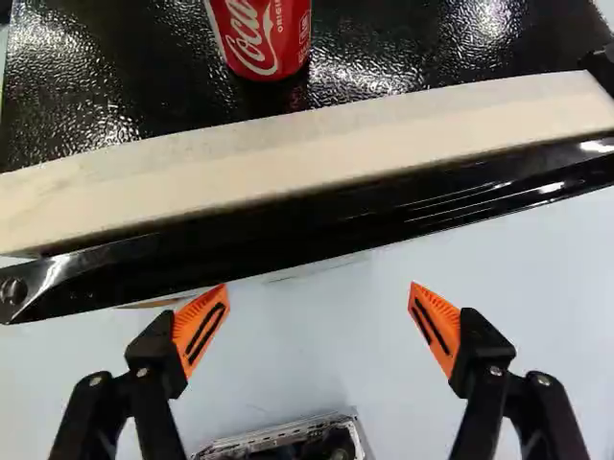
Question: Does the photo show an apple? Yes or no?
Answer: no

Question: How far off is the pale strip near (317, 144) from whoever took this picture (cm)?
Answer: 14.1

